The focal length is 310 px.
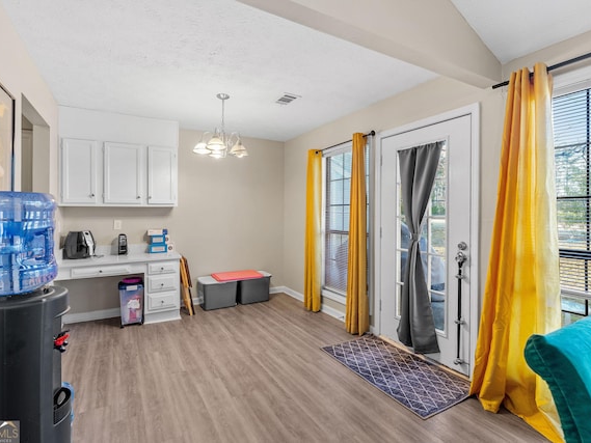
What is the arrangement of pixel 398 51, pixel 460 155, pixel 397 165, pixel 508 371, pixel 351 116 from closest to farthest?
1. pixel 398 51
2. pixel 508 371
3. pixel 460 155
4. pixel 397 165
5. pixel 351 116

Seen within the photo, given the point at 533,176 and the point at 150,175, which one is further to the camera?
the point at 150,175

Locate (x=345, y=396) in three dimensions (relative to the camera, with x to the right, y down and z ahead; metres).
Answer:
(0.37, 1.32, 2.38)

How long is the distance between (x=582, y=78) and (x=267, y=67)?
216 centimetres

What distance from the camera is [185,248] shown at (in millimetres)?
4583

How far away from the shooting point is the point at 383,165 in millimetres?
3411

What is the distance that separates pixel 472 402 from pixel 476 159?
6.04 feet

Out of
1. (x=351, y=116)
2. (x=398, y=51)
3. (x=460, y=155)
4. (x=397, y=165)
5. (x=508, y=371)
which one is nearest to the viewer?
(x=398, y=51)

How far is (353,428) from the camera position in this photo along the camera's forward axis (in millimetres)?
2033

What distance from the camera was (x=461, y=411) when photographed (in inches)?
87.9

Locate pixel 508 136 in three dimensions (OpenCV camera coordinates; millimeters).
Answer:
(1489, -597, 2252)

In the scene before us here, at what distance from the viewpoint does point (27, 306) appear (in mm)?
1029

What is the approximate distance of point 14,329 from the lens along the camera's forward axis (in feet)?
3.31

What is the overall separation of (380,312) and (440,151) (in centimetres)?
177

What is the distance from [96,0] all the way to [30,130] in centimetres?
235

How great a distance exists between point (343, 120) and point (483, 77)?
1.90 m

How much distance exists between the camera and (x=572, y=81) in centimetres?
209

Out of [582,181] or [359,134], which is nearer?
[582,181]

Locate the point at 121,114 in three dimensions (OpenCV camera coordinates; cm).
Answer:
(-216, -133, 383)

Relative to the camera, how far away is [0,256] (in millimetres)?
1218

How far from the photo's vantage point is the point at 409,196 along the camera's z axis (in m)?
3.08

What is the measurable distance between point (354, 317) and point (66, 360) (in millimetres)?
2876
